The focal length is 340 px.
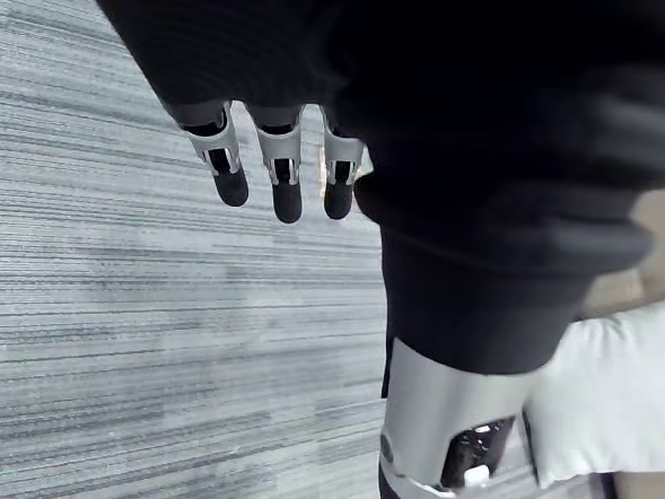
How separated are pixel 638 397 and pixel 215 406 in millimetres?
889

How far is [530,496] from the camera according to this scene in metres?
0.711

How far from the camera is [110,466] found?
43.1cm

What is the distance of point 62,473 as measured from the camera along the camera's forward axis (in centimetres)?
41.2

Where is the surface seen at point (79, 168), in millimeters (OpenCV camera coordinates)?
(-349, -111, 499)

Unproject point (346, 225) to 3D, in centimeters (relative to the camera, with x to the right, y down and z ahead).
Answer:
(2.7, -4.7, 66.2)

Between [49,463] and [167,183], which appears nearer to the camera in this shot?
[49,463]

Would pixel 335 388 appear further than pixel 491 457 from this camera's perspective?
Yes

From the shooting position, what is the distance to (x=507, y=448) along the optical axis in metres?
0.713

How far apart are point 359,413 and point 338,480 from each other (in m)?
0.103

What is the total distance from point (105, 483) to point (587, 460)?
3.193ft

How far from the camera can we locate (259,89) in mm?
69

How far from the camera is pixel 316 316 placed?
0.591m

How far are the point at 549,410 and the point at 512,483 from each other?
218 mm

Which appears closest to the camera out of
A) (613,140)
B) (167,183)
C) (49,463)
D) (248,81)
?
(613,140)

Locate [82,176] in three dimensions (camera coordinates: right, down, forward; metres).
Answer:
(-0.345, -0.100, 0.498)

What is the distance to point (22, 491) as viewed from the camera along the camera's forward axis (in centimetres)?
39.2

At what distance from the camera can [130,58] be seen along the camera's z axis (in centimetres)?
56.2

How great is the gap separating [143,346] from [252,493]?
0.852 ft

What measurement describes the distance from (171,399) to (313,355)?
0.698 ft

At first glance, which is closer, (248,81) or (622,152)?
(622,152)

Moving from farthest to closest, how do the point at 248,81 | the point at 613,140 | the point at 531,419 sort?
the point at 531,419 → the point at 248,81 → the point at 613,140

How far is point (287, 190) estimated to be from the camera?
190mm
